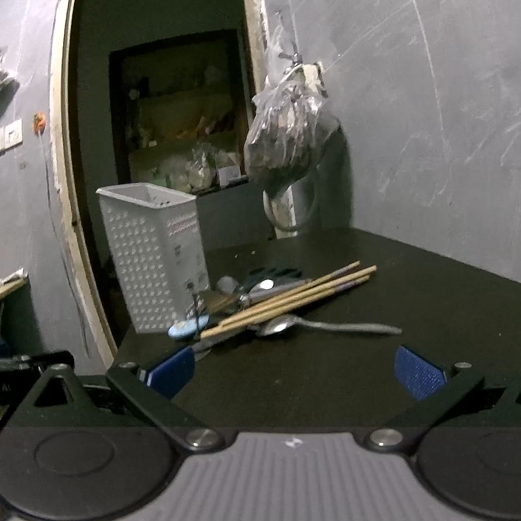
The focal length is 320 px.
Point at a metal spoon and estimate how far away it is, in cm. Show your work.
Location: (282, 323)
Endpoints: (261, 325), (381, 324)
Size in the image = sqrt((381 - 261)^2 + (325 - 324)^2) = 120 px
True size: about 11.9 cm
Distance from the camera = focal length * true size / size in the image = 320 * 11.9 / 120 = 31.7 cm
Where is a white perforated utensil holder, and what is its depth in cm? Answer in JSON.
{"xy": [153, 231], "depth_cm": 30.0}
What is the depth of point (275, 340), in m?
0.300
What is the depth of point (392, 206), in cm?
61.0
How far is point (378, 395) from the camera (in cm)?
20.2
